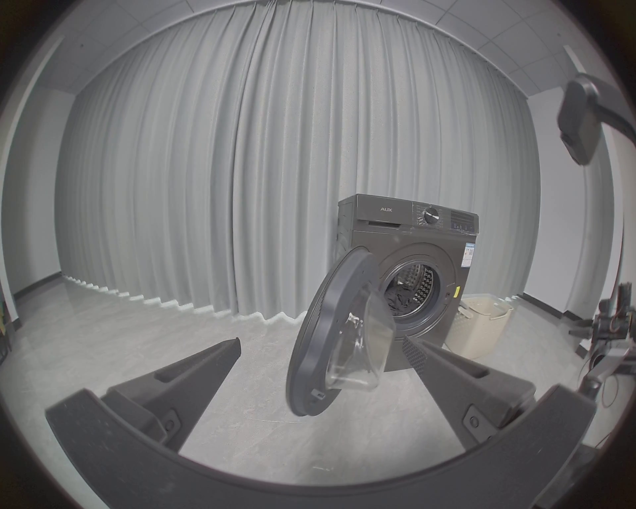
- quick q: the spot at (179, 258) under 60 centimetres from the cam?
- No
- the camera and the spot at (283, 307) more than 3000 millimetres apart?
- No
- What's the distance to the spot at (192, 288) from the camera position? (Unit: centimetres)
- 110.7 centimetres
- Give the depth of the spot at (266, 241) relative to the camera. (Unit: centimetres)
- 108.2 centimetres
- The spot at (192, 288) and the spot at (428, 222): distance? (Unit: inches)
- 59.0 inches
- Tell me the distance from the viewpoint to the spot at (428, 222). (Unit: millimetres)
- 565 millimetres
